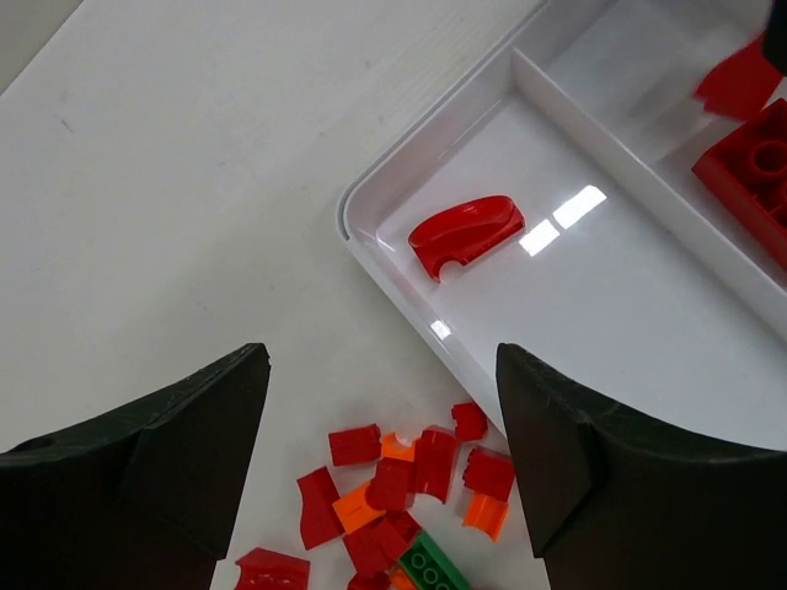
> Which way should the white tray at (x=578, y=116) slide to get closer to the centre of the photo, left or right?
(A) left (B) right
(A) left
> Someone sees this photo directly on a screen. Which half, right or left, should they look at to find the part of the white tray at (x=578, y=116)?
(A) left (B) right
(B) right
